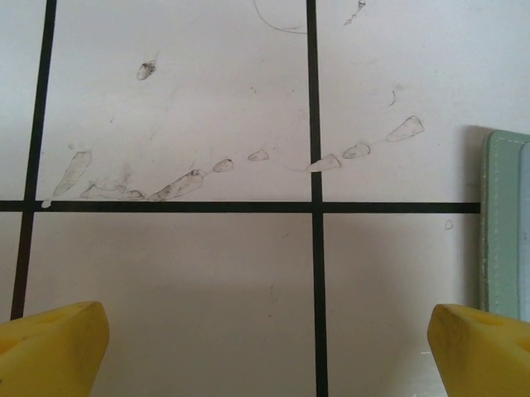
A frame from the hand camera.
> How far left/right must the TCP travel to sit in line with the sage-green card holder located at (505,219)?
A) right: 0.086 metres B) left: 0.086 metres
A) right: 0.086 metres
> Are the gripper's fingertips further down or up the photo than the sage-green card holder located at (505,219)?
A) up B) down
B) down
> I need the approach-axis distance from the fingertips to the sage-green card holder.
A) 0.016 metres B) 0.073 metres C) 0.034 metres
C) 0.034 metres
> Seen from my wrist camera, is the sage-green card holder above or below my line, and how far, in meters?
up: 0.014 metres
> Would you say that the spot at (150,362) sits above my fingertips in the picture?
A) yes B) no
B) no
